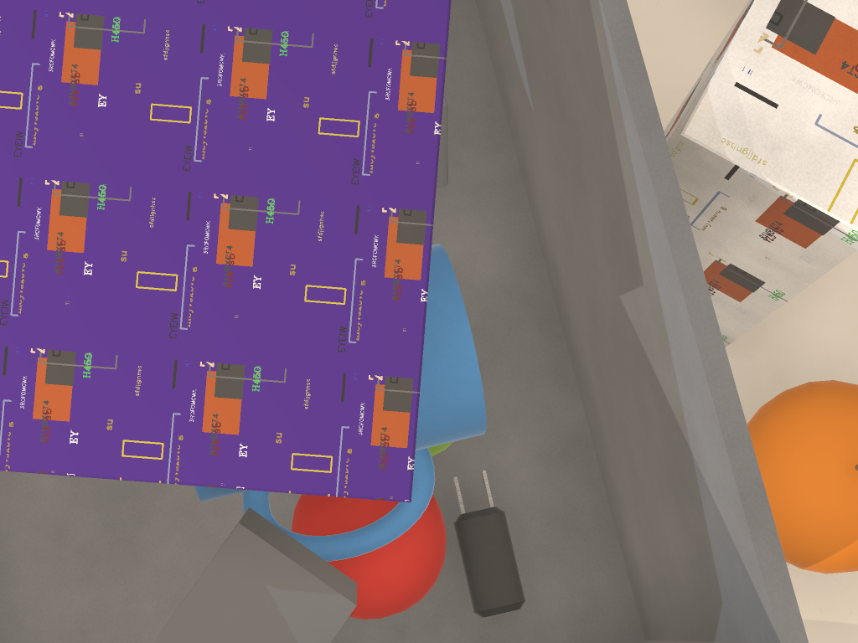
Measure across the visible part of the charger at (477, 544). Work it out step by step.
Actual size ≈ 2.2 cm
Endpoints: (459, 549), (510, 537)
Apparent size = √((510 - 459)² + (549 - 537)²) = 52 px
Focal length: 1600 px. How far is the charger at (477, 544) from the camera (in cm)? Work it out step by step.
Depth = focal length × actual size / apparent size = 1600 × 2.2 / 52 = 67.7 cm
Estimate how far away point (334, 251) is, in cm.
49.7
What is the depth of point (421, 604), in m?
0.691
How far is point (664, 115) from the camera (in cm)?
74.3
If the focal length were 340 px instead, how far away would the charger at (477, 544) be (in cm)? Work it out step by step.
Depth = focal length × actual size / apparent size = 340 × 2.2 / 52 = 14.4 cm
